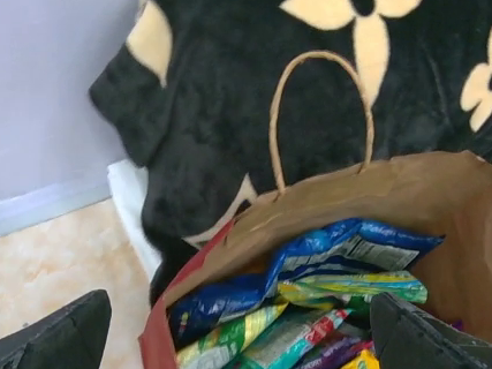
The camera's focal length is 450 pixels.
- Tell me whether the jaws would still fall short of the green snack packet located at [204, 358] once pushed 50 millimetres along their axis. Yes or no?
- Yes
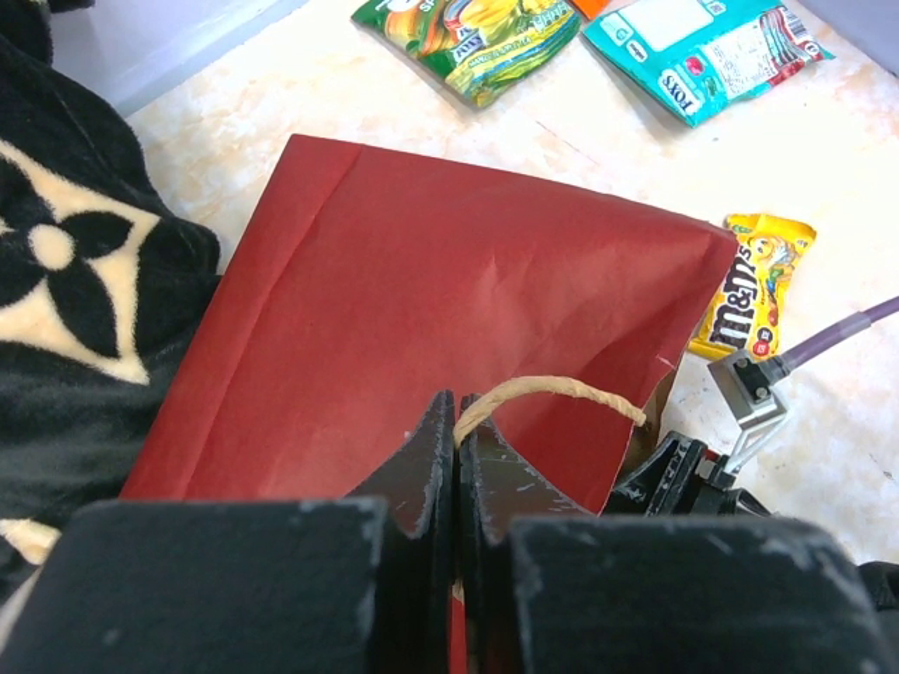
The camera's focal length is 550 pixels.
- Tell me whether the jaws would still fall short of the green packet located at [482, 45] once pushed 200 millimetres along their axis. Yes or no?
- Yes
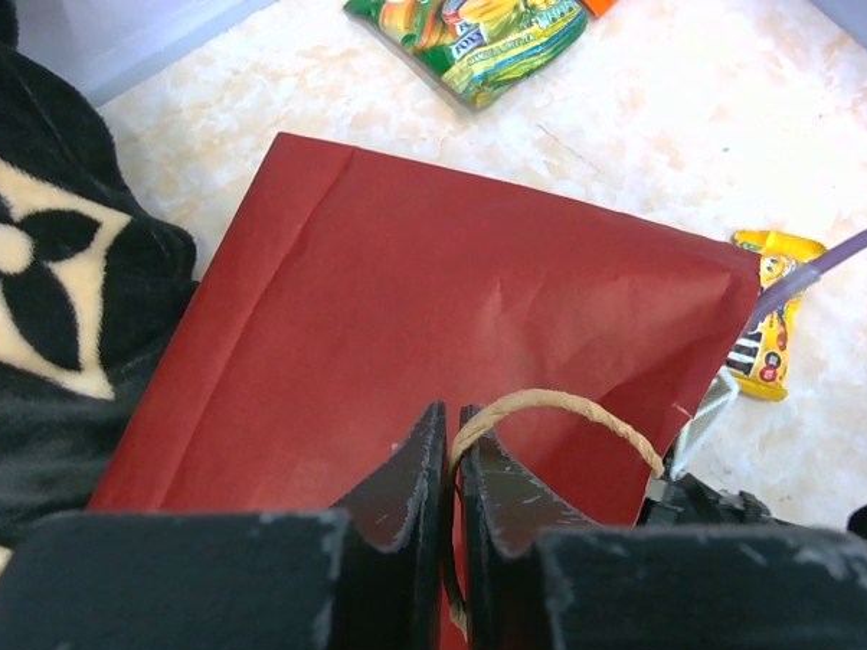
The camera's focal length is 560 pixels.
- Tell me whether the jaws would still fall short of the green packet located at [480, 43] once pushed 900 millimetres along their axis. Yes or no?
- No
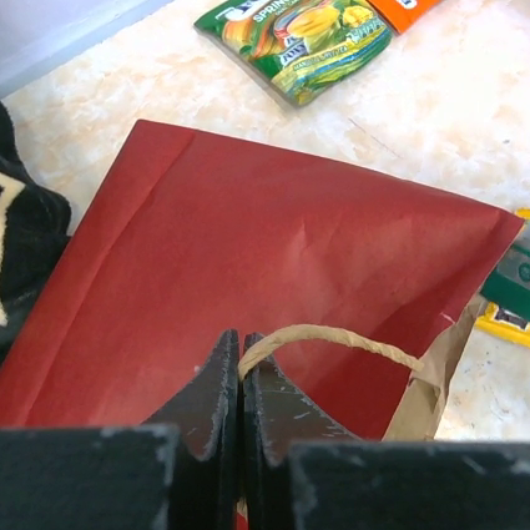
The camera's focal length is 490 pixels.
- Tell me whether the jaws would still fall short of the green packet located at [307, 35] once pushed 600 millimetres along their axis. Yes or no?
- No
